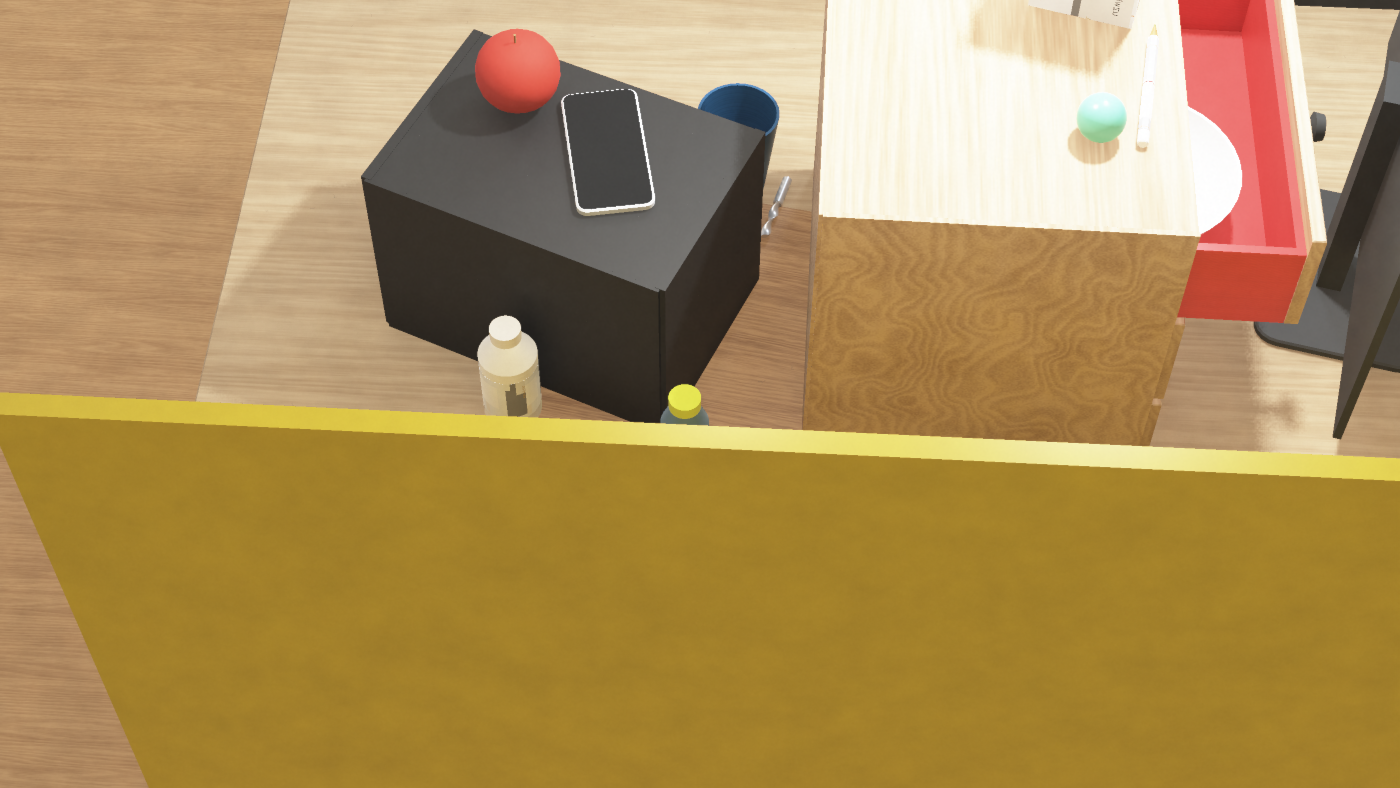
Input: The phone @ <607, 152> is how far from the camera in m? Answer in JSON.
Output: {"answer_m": 2.06}
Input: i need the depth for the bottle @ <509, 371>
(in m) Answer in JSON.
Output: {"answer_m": 2.08}
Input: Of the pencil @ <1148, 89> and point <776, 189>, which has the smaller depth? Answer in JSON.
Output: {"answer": "pencil @ <1148, 89>"}
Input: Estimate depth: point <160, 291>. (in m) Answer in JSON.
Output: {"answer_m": 3.45}
